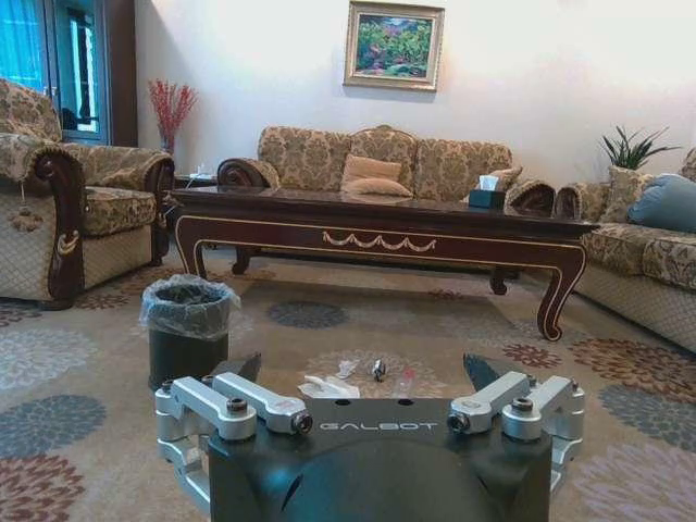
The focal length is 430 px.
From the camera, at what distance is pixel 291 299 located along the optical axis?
2.094m

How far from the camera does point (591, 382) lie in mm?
1426

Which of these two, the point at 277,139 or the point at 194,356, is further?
the point at 277,139

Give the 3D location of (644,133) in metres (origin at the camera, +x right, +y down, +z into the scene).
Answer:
(2.578, -1.115, 3.597)

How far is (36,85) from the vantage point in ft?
11.006

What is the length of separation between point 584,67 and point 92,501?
4240 millimetres

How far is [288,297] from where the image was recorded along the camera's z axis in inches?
83.93

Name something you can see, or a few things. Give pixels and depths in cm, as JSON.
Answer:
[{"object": "trash", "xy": [327, 385], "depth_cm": 122.8}, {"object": "bin", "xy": [187, 327], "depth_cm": 111.6}]

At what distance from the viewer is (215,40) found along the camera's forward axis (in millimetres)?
3614

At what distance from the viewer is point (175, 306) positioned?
109.7cm

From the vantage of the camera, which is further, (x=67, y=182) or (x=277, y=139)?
(x=277, y=139)

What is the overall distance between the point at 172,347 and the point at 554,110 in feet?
12.065

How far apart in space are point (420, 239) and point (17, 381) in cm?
139.7

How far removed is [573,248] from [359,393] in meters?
1.085

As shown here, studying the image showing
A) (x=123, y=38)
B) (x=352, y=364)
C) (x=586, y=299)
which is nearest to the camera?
(x=352, y=364)

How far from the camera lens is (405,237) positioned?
5.653ft

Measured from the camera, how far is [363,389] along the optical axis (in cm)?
126.8

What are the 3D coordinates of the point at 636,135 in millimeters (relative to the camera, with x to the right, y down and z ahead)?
(2517, -1099, 3605)
